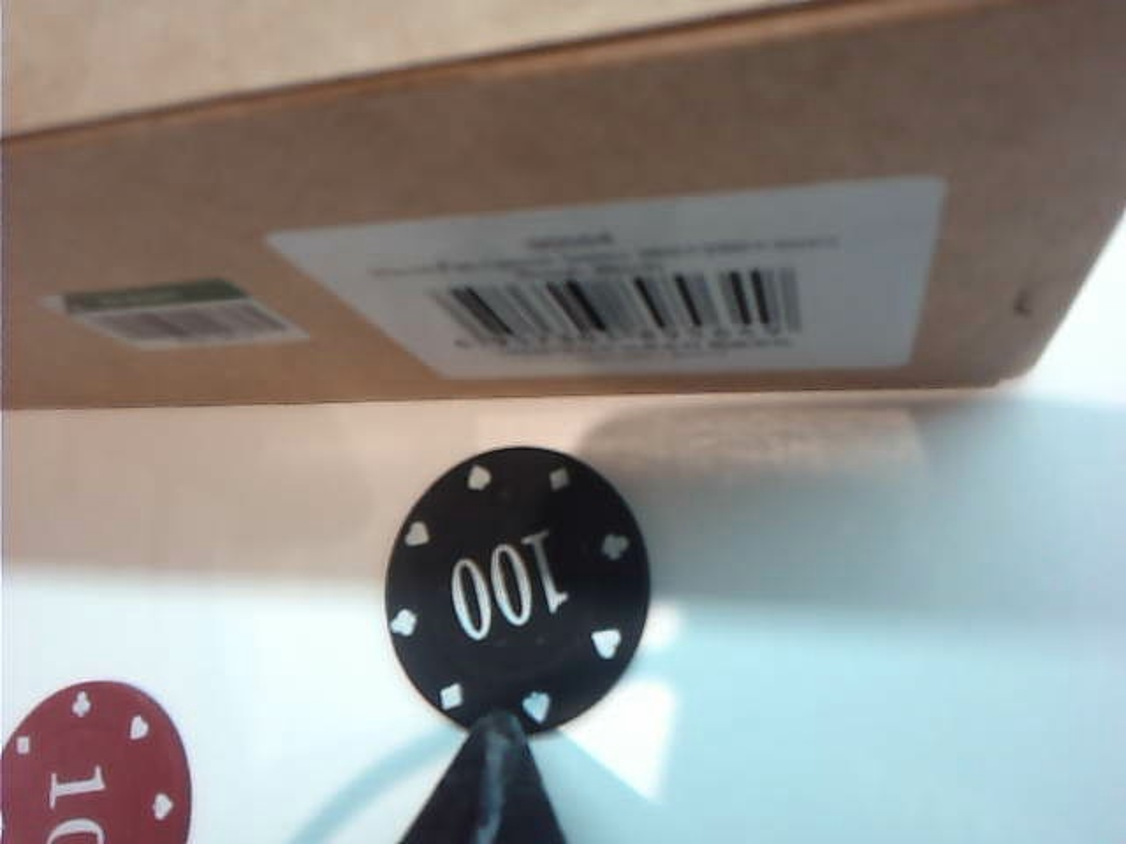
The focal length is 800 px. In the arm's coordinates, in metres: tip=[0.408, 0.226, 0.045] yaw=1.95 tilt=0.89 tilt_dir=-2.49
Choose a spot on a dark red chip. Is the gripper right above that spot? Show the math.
Dark red chip: pixel (95, 763)
Spot straight below the gripper: (535, 724)
Gap right in the picture ≈ -0.072 m
Gap up in the picture ≈ -0.009 m
Picture right, in the arm's axes = (cos(yaw), sin(yaw)) = (cos(1.95), sin(1.95)) = (-0.370, 0.929)
Picture up, in the arm's axes = (-sin(yaw), cos(yaw)) = (-0.929, -0.370)
Move = gap right × picture right + gap up × picture up = -0.072 × (-0.370, 0.929) + (-0.009) × (-0.929, -0.370) = (0.035, -0.064) m
Target = tip + move = (0.408, 0.226) + (0.035, -0.064) = (0.443, 0.162) m
Length of the move = √(0.035² + (-0.064)²) = 0.073 m
Lined up (within 0.02 m)? 0.073 ≥ 0.02, so no
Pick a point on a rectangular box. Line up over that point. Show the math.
Rectangular box: pixel (866, 192)
Spot straight below the gripper: (535, 724)
Gap right in the picture ≈ 0.044 m
Gap up in the picture ≈ 0.044 m
Picture right, in the arm's axes = (cos(yaw), sin(yaw)) = (cos(1.95), sin(1.95)) = (-0.370, 0.929)
Picture up, in the arm's axes = (-sin(yaw), cos(yaw)) = (-0.929, -0.370)
Move = gap right × picture right + gap up × picture up = 0.044 × (-0.370, 0.929) + 0.044 × (-0.929, -0.370) = (-0.057, 0.025) m
Target = tip + move = (0.408, 0.226) + (-0.057, 0.025) = (0.351, 0.251) m
Length of the move = √((-0.057)² + 0.025²) = 0.062 m
Already lined up (within 0.02 m)? 0.062 ≥ 0.02, so no
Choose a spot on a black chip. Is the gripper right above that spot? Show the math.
Black chip: pixel (518, 575)
Spot straight below the gripper: (535, 724)
Gap right in the picture ≈ -0.003 m
Gap up in the picture ≈ 0.019 m
Picture right, in the arm's axes = (cos(yaw), sin(yaw)) = (cos(1.95), sin(1.95)) = (-0.370, 0.929)
Picture up, in the arm's axes = (-sin(yaw), cos(yaw)) = (-0.929, -0.370)
Move = gap right × picture right + gap up × picture up = -0.003 × (-0.370, 0.929) + 0.019 × (-0.929, -0.370) = (-0.017, -0.010) m
Target = tip + move = (0.408, 0.226) + (-0.017, -0.010) = (0.391, 0.216) m
Length of the move = √((-0.017)² + (-0.010)²) = 0.01972 m
Lined up (within 0.02 m)? 0.01972 < 0.02, so yes
